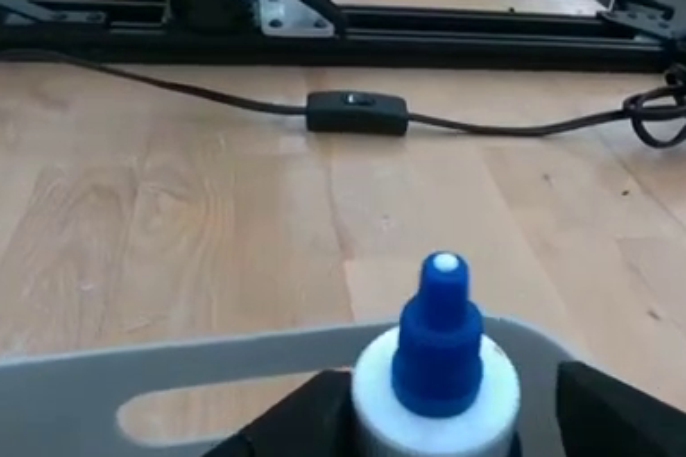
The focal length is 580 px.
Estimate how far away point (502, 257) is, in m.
0.276
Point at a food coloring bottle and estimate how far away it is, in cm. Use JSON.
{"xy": [436, 380], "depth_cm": 8.8}
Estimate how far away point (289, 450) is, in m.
0.071
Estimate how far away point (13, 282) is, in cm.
23.2
